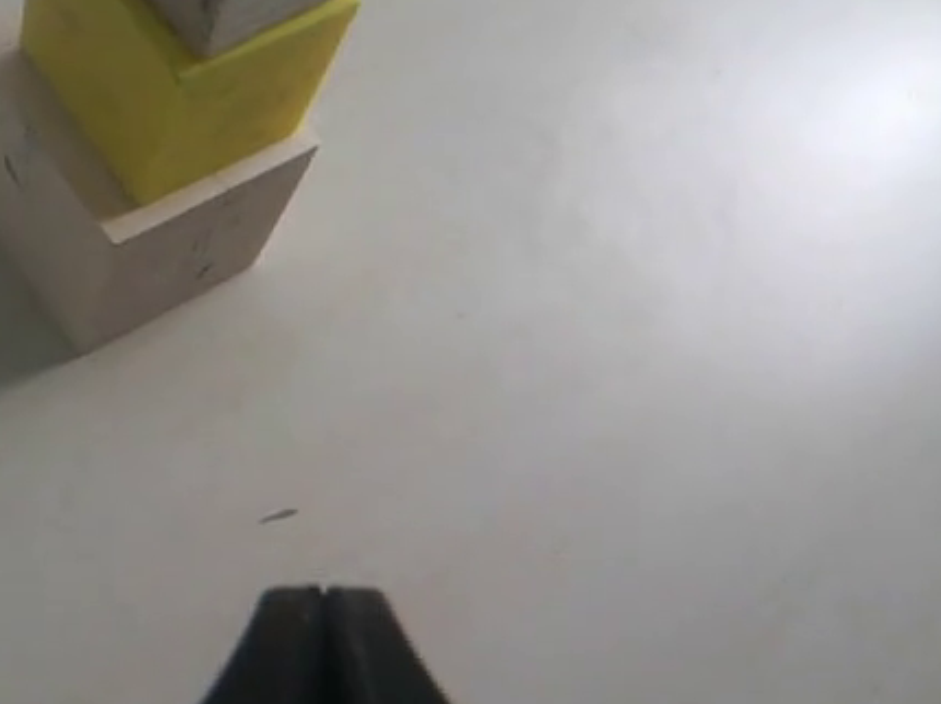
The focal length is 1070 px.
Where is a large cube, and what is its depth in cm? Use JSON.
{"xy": [167, 114], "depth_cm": 27.0}
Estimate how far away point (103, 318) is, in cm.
34.9
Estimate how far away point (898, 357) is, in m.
0.494
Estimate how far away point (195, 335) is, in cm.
38.6
